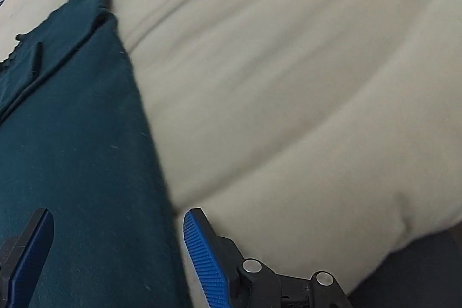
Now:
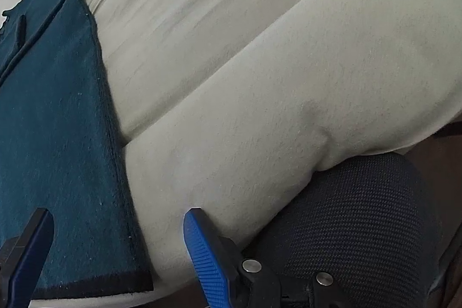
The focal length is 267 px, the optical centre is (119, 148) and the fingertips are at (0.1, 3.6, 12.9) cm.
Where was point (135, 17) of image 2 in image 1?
[185, 64]
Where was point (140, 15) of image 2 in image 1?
[192, 62]
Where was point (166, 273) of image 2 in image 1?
out of view
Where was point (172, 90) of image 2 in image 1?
[240, 160]
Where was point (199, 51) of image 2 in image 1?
[272, 116]
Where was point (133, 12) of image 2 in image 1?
[182, 57]
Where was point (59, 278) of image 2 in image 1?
out of view
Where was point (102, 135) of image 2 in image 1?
[150, 206]
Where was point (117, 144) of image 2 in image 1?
[169, 216]
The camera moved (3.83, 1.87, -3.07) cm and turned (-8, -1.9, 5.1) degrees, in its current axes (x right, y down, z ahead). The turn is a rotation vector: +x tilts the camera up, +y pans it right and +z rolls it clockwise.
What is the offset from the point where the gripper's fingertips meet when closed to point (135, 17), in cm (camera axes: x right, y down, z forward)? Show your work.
Same point in image 1: (185, 64)
Lens distortion: large, but it mostly cancels out here
Without the rotation = (185, 64) rotated by (8, 1.9, -5.1) degrees = (189, 13)
Shift in x = 189 - 135 = 54 px
Pixels from centre = 189 - 119 = 70 px
Depth = (focal length · move right - pixels from centre · move ahead) / shift = (267 · 3.83 - 70 · (-3.07)) / 54 = (1022.61 - (-214.9)) / 54 = 1237.51 / 54 = 22.9 cm
Right of the camera ≈ 1.5 cm
Down from the camera ≈ -12.2 cm
From the fingertips = (right, down, depth) - fingertips = (1.5, -12.2, 22.9) - (0.1, 3.6, 12.9) = (1.4, -15.8, 10.0) cm
Would the fingertips close on that exact spot? no
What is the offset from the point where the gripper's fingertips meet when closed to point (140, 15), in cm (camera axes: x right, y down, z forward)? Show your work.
Same point in image 1: (192, 62)
Lens distortion: large, but it mostly cancels out here
Without the rotation = (192, 62) rotated by (8, 1.9, -5.1) degrees = (196, 10)
Shift in x = 196 - 140 = 56 px
Pixels from centre = 196 - 119 = 77 px
Depth = (focal length · move right - pixels from centre · move ahead) / shift = (267 · 3.83 - 77 · (-3.07)) / 56 = (1022.61 - (-236.39)) / 56 = 1259 / 56 = 22.5 cm
Right of the camera ≈ 2.0 cm
Down from the camera ≈ -12.3 cm
From the fingertips = (right, down, depth) - fingertips = (2.0, -12.3, 22.5) - (0.1, 3.6, 12.9) = (1.9, -15.9, 9.6) cm
Would the fingertips close on that exact spot? no
